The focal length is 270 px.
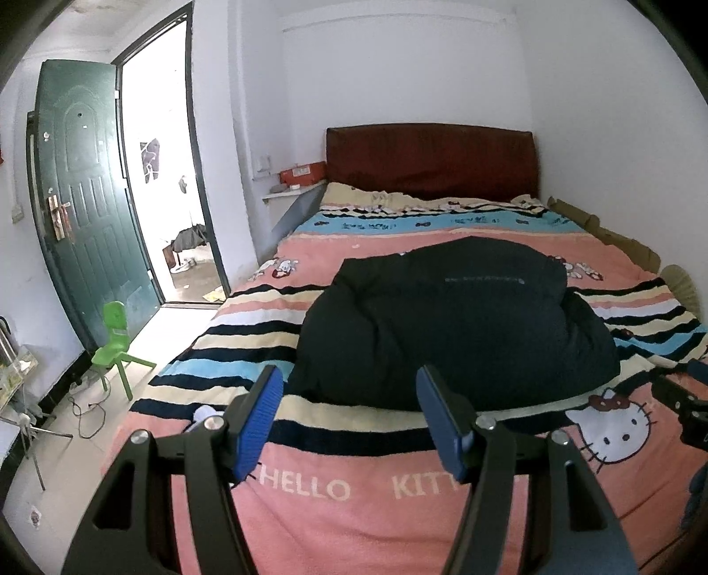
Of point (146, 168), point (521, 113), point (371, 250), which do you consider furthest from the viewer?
point (146, 168)

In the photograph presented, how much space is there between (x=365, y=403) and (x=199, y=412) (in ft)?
0.812

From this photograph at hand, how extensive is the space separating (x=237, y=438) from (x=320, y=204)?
183.3 centimetres

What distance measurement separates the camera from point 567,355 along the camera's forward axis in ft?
0.865

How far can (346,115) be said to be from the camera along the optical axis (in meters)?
1.575

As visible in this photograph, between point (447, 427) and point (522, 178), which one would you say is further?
point (522, 178)

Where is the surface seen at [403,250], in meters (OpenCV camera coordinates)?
(0.187, -0.168, 0.935)

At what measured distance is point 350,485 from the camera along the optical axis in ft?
0.781

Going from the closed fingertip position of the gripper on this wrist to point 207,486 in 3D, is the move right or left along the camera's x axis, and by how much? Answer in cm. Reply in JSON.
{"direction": "left", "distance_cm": 3.5}

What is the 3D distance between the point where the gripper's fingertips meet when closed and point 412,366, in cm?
17.5

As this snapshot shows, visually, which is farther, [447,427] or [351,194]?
[351,194]

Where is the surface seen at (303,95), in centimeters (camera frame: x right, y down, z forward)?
(-33.6, -144.7, 152.9)

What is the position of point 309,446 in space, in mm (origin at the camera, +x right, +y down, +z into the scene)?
(-49, 178, 288)

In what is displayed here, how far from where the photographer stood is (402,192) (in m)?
1.631

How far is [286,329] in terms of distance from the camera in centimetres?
54.6

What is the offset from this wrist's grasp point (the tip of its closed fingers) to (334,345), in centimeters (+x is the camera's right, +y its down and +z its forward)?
(-1.9, 1.9, 17.6)

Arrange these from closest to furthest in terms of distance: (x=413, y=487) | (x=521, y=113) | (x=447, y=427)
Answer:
1. (x=447, y=427)
2. (x=413, y=487)
3. (x=521, y=113)

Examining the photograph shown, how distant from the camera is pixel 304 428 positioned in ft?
1.025

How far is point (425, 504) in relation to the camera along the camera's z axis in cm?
20.7

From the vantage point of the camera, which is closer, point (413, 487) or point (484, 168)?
point (413, 487)

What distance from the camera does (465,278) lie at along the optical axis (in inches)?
13.20

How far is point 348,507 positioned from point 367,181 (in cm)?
172.5

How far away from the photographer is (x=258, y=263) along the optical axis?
1460 millimetres

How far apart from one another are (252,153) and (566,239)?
162.6 centimetres

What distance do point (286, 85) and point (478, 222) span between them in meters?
1.629

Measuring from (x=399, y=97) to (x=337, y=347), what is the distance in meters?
1.857

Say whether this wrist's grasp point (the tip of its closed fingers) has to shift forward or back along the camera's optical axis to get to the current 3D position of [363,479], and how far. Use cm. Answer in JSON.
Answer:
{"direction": "forward", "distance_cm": 11.3}
